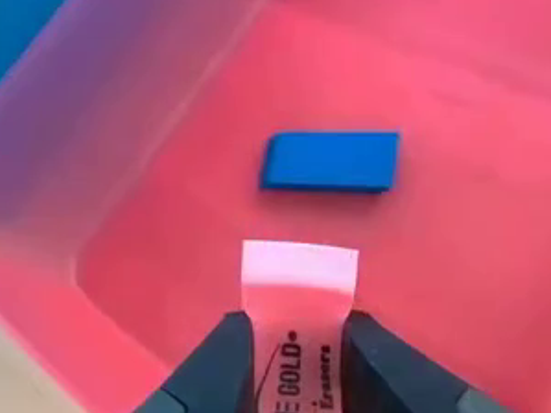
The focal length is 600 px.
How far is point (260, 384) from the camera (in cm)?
9.9
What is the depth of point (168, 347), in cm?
21.4
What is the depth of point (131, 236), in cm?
23.7
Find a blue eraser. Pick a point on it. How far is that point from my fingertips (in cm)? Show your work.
Where the fingertips would meet: pixel (302, 340), depth ≈ 10.9 cm
Blue eraser: pixel (317, 161), depth ≈ 21.0 cm
Ahead = object depth - fingertip depth = 21.0 - 10.9 = 10.1 cm
Right of the fingertips ≈ 1.5 cm
Down from the fingertips ≈ -4.6 cm
Straight-line distance = √(ahead² + right² + down²) = √(10.1² + 1.5² + (-4.6)²) = 11.2 cm
